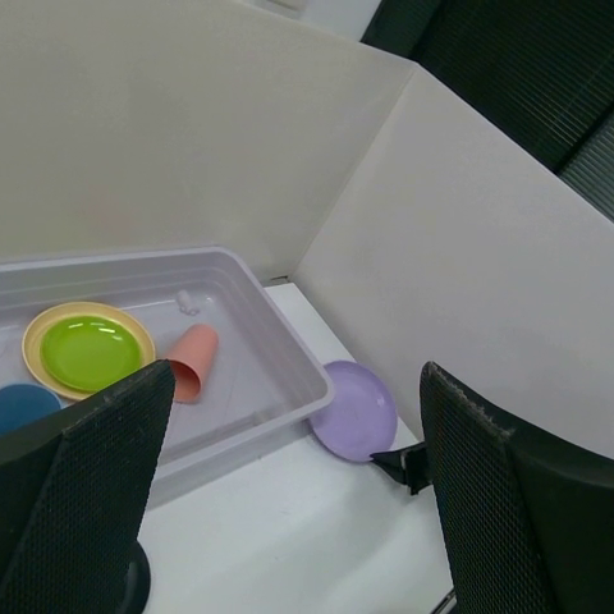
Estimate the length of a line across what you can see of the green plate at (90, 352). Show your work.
Real size ≈ 14.5 cm
Opposite edges: (48, 371), (128, 331)
Size in the image = sqrt((128 - 48)^2 + (371 - 331)^2) = 89 px
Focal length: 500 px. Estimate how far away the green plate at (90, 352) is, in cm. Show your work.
Distance = focal length * real size / size in the image = 500 * 14.5 / 89 = 81.5 cm
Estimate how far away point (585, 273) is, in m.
0.789
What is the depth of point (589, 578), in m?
0.060
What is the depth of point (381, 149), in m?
1.018
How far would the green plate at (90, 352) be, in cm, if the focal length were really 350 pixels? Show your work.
Distance = focal length * real size / size in the image = 350 * 14.5 / 89 = 57.0 cm
